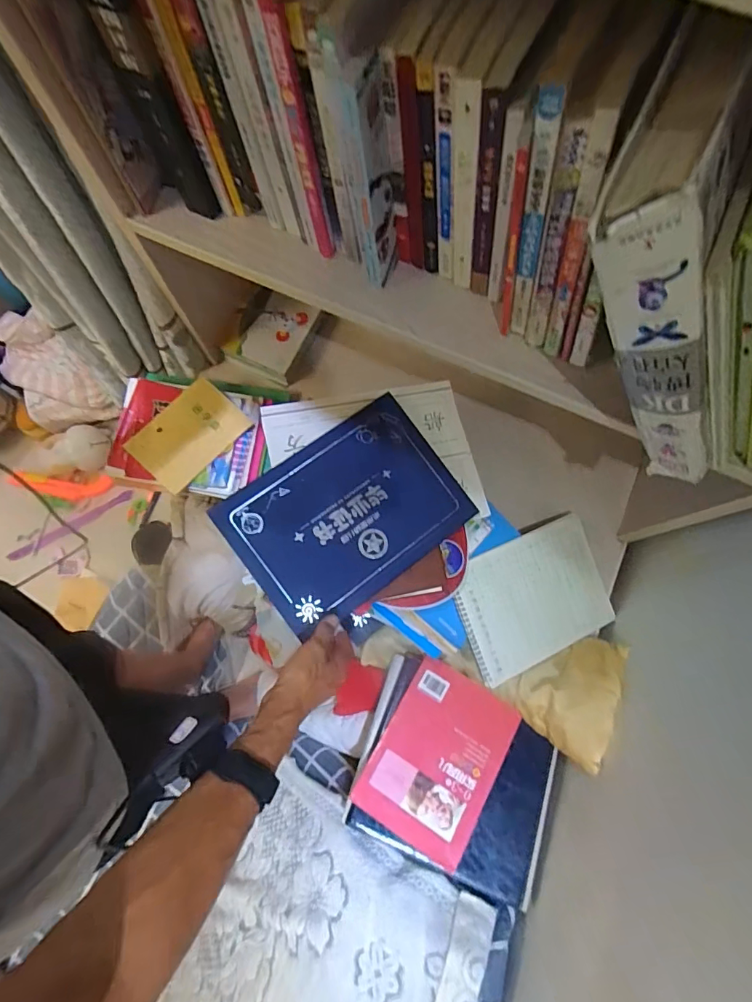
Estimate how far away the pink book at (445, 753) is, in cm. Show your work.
Endpoints: (483, 685), (396, 838)
Physical size ~ 26.6 cm
Size in pixels = sqrt((483 - 396)**2 + (838 - 685)**2) = 176 px
Focal length ~ 470 px
Distance from the camera = focal length * physical size / size in pixels = 470 * 26.6 / 176 = 71.0 cm
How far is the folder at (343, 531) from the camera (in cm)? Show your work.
Endpoints: (254, 581), (436, 452)
Physical size ~ 32.2 cm
Size in pixels = sqrt((436 - 254)**2 + (581 - 452)**2) = 223 px
Distance from the camera = focal length * physical size / size in pixels = 470 * 32.2 / 223 = 67.9 cm
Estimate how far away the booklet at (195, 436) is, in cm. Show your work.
Endpoints: (147, 472), (228, 398)
Physical size ~ 19.1 cm
Size in pixels = sqrt((228 - 147)**2 + (472 - 398)**2) = 110 px
Distance from the camera = focal length * physical size / size in pixels = 470 * 19.1 / 110 = 81.6 cm
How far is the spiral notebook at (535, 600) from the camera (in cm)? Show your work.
Endpoints: (465, 632), (597, 567)
Physical size ~ 23.6 cm
Size in pixels = sqrt((597 - 465)**2 + (632 - 567)**2) = 147 px
Distance from the camera = focal length * physical size / size in pixels = 470 * 23.6 / 147 = 75.5 cm
